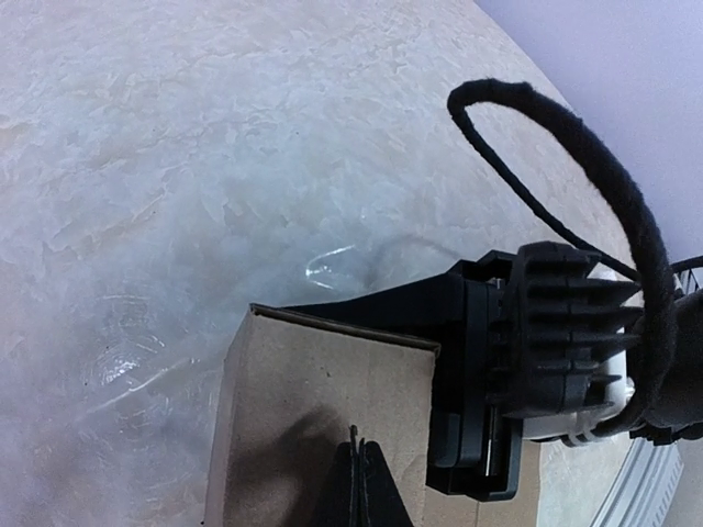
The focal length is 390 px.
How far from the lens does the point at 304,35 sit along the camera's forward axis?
1.016 ft

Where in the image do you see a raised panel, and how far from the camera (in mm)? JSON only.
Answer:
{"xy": [319, 395], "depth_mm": 99}

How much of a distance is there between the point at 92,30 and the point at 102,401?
11.13 inches

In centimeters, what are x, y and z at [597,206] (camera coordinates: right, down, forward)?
(29.5, -6.9, 40.2)

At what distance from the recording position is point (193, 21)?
26.8cm

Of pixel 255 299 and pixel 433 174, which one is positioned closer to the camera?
pixel 255 299

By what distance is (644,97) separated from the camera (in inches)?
17.48

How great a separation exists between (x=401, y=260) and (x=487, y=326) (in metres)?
0.122

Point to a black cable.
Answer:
(615, 165)

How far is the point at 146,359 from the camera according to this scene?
170mm

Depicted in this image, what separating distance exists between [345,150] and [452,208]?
93 mm

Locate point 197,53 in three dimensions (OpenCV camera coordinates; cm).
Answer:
(-12.2, -16.5, 25.6)

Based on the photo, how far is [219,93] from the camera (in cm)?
24.8

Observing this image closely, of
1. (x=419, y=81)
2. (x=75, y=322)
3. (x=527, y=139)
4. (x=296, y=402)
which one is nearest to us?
(x=296, y=402)

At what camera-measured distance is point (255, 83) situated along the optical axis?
0.867 feet

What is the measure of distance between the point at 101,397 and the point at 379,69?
33.5cm

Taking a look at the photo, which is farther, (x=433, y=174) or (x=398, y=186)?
(x=433, y=174)

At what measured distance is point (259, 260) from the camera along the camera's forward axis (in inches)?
8.46

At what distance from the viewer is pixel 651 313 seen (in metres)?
0.053
